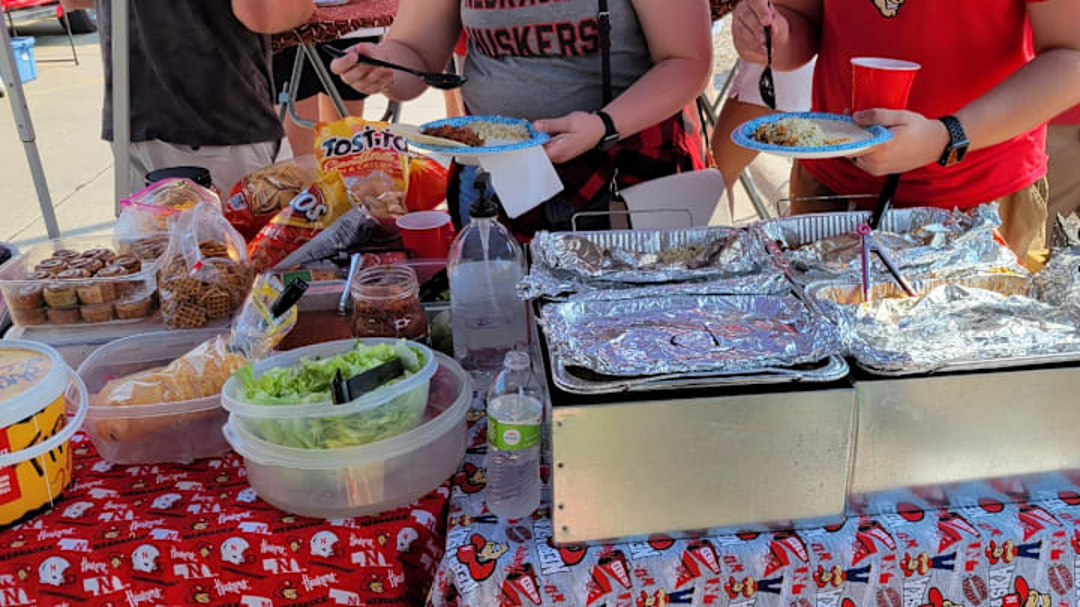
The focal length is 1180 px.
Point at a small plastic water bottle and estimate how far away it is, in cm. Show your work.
Position in the image: (515, 439)
Endpoints: (512, 517), (516, 351)
Size in pixels = √((516 - 512)² + (517 - 351)²) = 166 px
Actual size ≈ 19.8 cm
Depth = focal length × actual size / size in pixels = 1180 × 19.8 / 166 = 140.7 cm
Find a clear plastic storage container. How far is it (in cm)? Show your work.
Position in the image: (365, 462)
Endpoints: (257, 489), (464, 429)
Size in pixels = √((464 - 257)² + (489 - 429)²) = 216 px
Actual size ≈ 25.8 cm
Depth = focal length × actual size / size in pixels = 1180 × 25.8 / 216 = 140.9 cm
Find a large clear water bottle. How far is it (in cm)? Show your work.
Position in the image: (485, 290)
Endpoints: (483, 174), (486, 372)
Size in pixels = √((486 - 483)² + (372 - 174)²) = 198 px
Actual size ≈ 28.9 cm
Depth = focal length × actual size / size in pixels = 1180 × 28.9 / 198 = 172.2 cm
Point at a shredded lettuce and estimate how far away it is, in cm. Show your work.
Position in the image: (318, 390)
Endpoints: (245, 399), (426, 390)
Size in pixels = √((426 - 245)² + (399 - 390)²) = 181 px
Actual size ≈ 21.8 cm
Depth = focal length × actual size / size in pixels = 1180 × 21.8 / 181 = 142.1 cm
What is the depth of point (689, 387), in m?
1.326
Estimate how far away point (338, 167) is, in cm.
216.8
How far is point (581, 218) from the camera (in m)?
2.029
